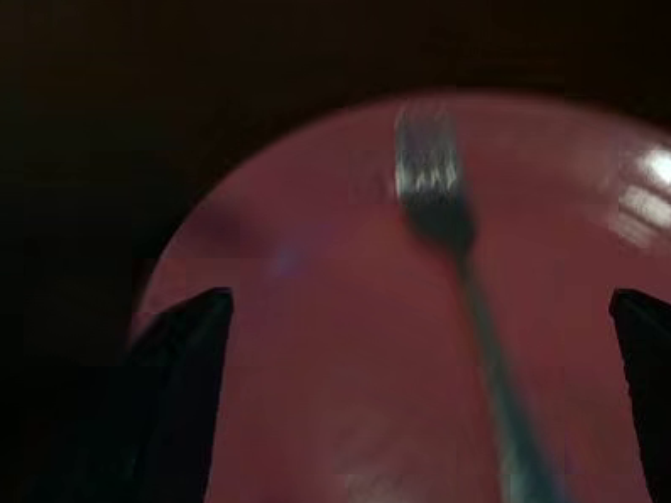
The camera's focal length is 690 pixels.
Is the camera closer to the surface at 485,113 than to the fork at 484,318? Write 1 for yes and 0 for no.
0

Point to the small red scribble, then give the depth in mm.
I can't answer that: there isn't a small red scribble in the photo.

